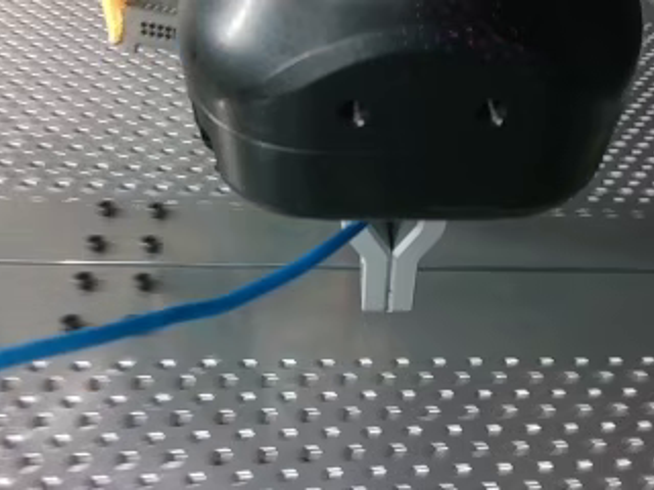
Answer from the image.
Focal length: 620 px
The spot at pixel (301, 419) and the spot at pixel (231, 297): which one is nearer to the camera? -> spot at pixel (301, 419)
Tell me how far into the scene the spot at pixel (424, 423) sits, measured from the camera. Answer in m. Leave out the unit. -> 0.298
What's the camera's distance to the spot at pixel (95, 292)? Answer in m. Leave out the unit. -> 0.338
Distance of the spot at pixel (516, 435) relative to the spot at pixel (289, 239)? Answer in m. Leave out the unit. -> 0.172
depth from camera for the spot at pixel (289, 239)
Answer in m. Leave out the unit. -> 0.383
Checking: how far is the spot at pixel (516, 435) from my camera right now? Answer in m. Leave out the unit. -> 0.298
